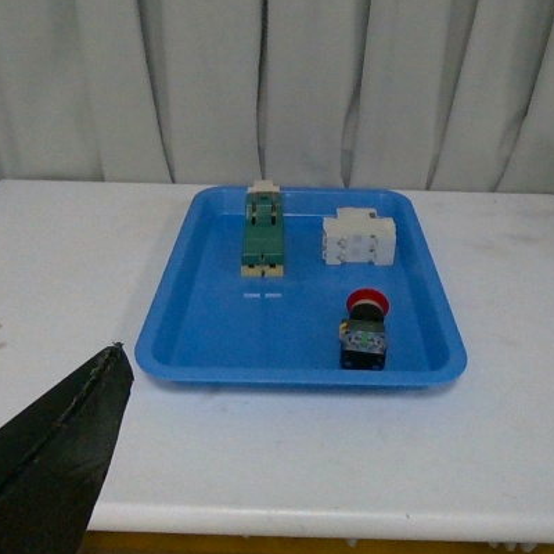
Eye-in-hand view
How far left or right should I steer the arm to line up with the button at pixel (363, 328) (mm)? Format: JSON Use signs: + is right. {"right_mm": 49}
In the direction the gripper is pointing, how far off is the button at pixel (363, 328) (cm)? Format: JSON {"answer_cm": 28.3}
